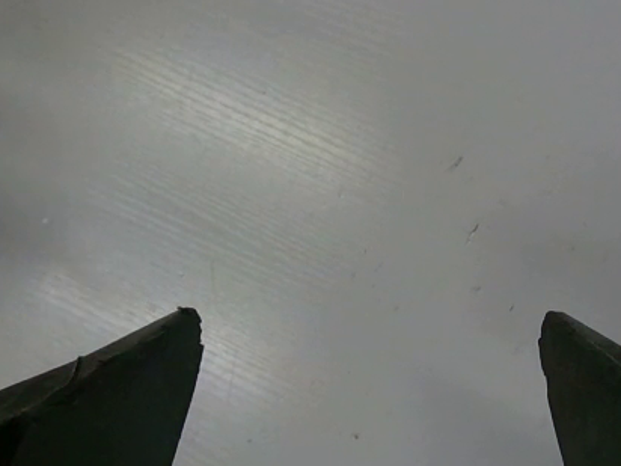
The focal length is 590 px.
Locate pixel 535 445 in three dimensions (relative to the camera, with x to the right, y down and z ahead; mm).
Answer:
(113, 107, 282)

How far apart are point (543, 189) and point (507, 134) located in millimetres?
33

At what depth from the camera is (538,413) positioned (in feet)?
0.927

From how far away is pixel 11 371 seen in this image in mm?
360

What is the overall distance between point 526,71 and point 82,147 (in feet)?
0.814

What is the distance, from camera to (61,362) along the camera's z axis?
1.156 feet

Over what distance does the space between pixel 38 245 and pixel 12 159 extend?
0.053 meters

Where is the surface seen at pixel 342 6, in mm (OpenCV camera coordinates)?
(18, -120, 319)

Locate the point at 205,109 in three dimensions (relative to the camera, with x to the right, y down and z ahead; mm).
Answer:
(-56, -67, 337)

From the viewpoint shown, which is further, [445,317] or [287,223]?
[287,223]

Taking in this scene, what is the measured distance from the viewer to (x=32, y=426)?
0.086 metres

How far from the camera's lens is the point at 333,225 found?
12.40 inches

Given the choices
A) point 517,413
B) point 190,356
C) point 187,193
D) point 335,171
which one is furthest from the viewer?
point 187,193

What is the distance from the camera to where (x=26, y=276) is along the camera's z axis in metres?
0.361

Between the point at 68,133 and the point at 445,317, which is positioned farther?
the point at 68,133

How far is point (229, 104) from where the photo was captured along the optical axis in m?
0.333

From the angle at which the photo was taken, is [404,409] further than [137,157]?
No

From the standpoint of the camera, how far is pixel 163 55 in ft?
1.131

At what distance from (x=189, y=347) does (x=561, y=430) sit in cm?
8.9

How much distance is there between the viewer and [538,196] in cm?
28.8

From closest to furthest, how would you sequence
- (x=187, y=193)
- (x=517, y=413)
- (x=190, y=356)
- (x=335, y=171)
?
1. (x=190, y=356)
2. (x=517, y=413)
3. (x=335, y=171)
4. (x=187, y=193)

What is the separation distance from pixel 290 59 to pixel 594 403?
0.263 metres

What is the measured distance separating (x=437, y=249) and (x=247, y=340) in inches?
4.43
